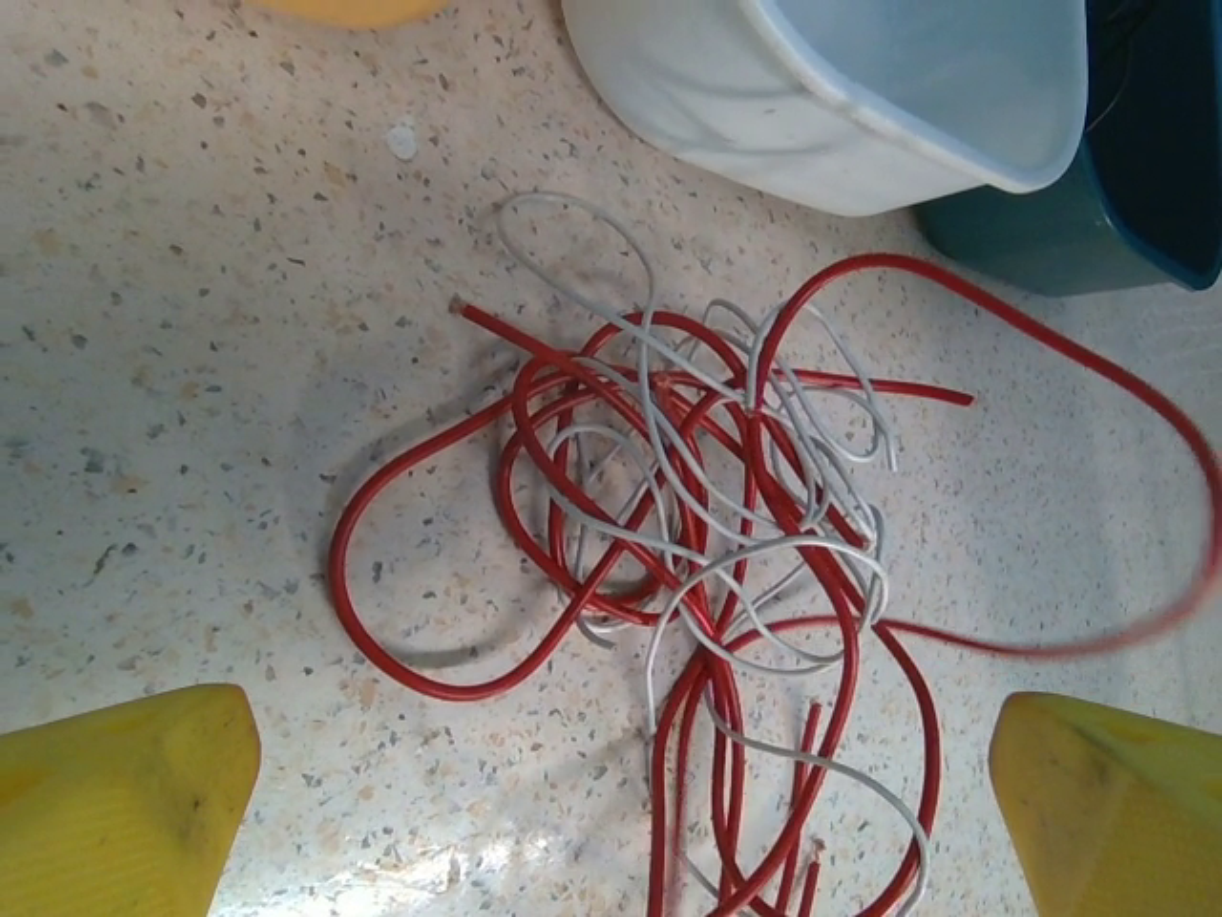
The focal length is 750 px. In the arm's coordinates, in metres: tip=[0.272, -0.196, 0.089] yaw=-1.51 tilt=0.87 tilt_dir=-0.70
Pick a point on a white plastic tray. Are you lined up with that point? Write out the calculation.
White plastic tray: pixel (764, 115)
Where the gripper would land, going straight down: (390, 659)
Gap right in the picture ~ 0.066 m
Gap up in the picture ~ 0.122 m
Picture right, in the arm's axes = (cos(yaw), sin(yaw)) = (cos(-1.51), sin(-1.51)) = (0.061, -0.998)
Picture up, in the arm's axes = (-sin(yaw), cos(yaw)) = (0.998, 0.061)
Move = gap right * picture right + gap up * picture up = 0.066 * (0.061, -0.998) + 0.122 * (0.998, 0.061) = (0.126, -0.058) m
Goal = tip + move = (0.272, -0.196) + (0.126, -0.058) = (0.398, -0.254) m
Length of the move = sqrt(0.126**2 + (-0.058)**2) = 0.139 m
Lined up (within 0.02 m)? 0.139 >= 0.02, so no
